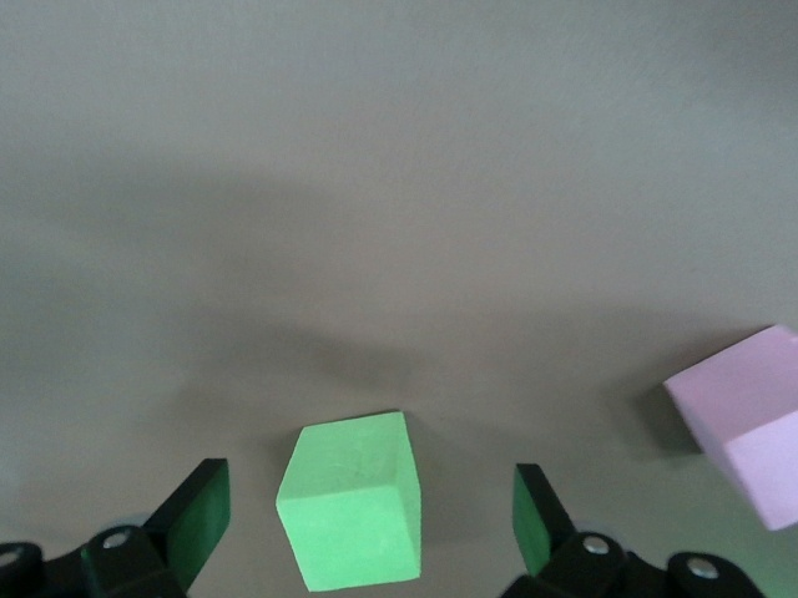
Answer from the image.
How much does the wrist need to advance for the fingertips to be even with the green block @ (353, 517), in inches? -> 1.9 in.
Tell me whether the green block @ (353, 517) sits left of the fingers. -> Yes.
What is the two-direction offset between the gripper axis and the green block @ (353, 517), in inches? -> Left by 0.5 in, then down by 1.5 in.
